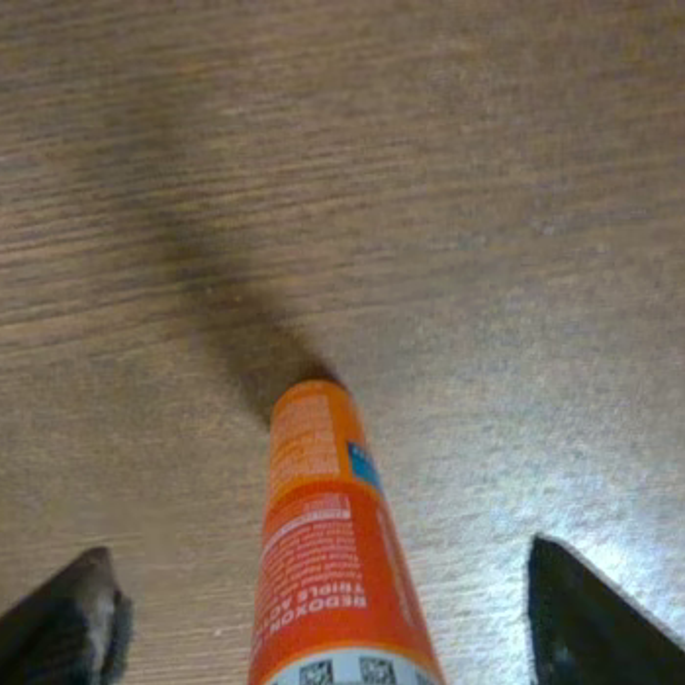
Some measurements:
From the fingertips, the distance to the orange tube comes to 1.8 cm.
